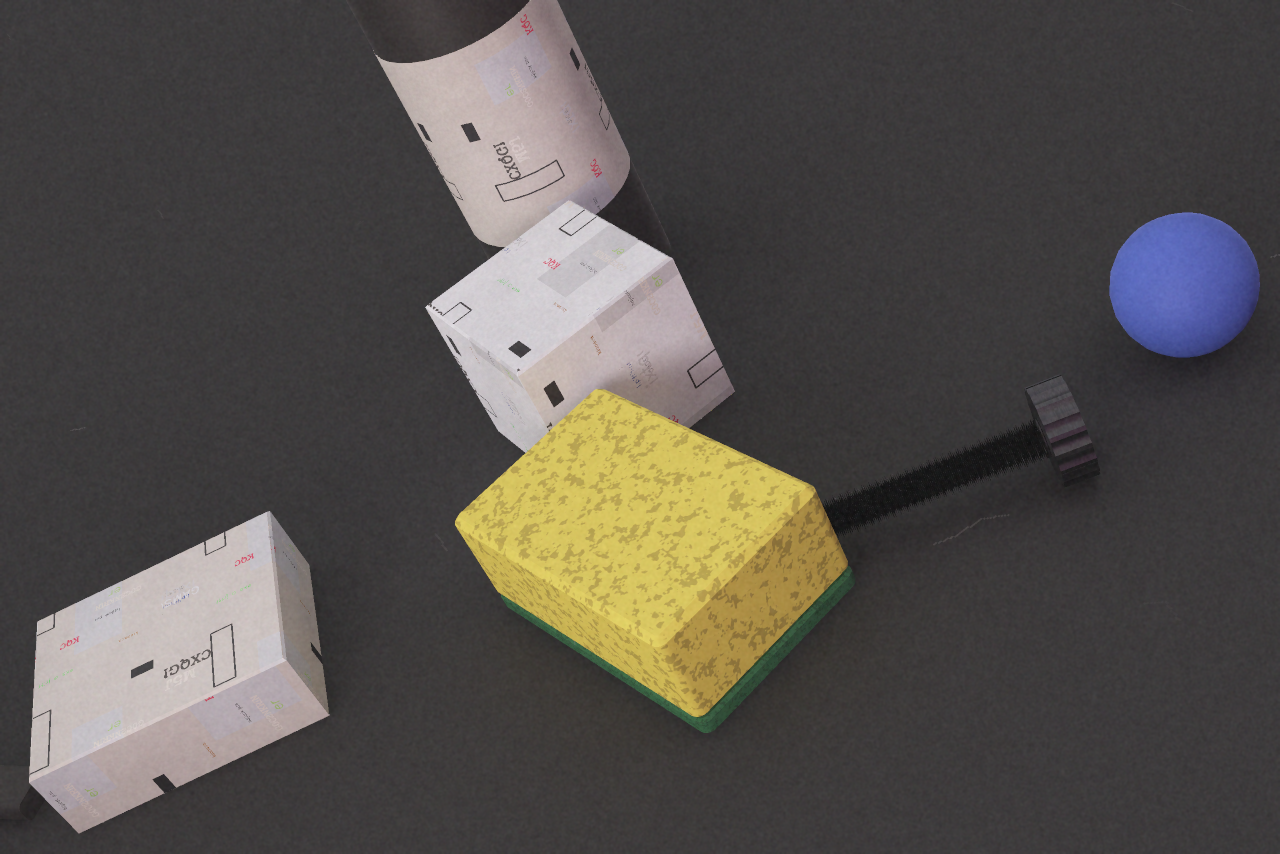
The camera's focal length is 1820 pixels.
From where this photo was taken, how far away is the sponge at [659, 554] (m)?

0.474

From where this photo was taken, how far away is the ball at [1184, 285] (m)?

0.482

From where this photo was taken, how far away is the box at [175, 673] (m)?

0.533

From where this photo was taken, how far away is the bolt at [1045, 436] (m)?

0.482

